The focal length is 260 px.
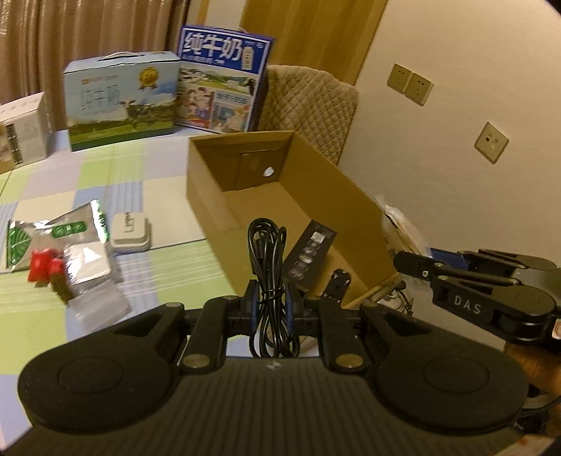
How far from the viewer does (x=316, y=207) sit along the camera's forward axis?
499 mm

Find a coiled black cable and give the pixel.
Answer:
(266, 246)

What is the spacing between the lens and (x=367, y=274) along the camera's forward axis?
42.5cm

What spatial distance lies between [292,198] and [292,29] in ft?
1.734

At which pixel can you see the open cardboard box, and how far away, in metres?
[210, 196], 0.341 metres

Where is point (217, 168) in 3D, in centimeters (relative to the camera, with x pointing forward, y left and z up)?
(45.4, 10.3, 10.1)

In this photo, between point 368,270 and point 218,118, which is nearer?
point 368,270

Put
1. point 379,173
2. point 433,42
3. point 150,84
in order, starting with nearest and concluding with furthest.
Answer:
1. point 150,84
2. point 433,42
3. point 379,173

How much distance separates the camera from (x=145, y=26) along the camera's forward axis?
0.941 meters

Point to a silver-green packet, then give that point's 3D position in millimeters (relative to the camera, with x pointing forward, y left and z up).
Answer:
(55, 235), at (292, 330, -15)

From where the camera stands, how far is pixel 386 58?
0.732 metres

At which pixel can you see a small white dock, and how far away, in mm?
(131, 233), 352 mm

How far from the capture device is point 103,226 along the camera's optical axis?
35.6 centimetres

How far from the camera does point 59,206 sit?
1.202ft

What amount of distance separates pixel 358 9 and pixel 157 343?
1.000 m

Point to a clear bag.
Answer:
(96, 297)

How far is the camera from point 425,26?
0.561m

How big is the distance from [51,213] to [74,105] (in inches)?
9.54

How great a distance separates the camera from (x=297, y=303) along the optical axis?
11.1cm

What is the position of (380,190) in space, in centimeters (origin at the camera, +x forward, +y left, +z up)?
(90.5, -38.7, 12.7)

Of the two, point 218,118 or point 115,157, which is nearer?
point 115,157

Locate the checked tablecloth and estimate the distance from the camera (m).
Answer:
[158,175], 0.495 m

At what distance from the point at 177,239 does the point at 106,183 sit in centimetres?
21.0
